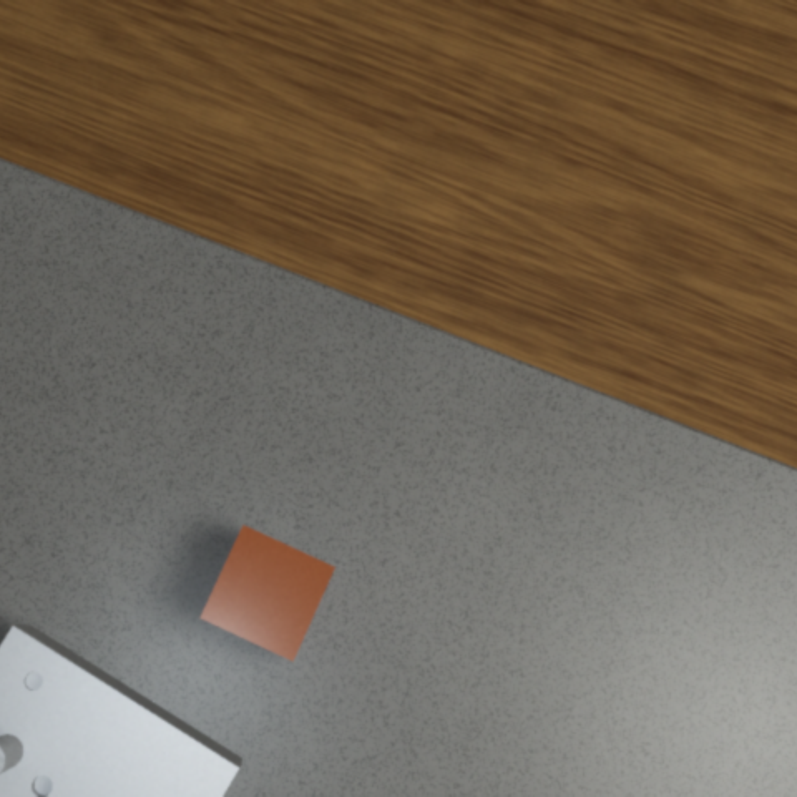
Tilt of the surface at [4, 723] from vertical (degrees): 90
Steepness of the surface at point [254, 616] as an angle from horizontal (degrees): 0
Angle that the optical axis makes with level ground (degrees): 78
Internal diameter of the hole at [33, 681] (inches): 0.3
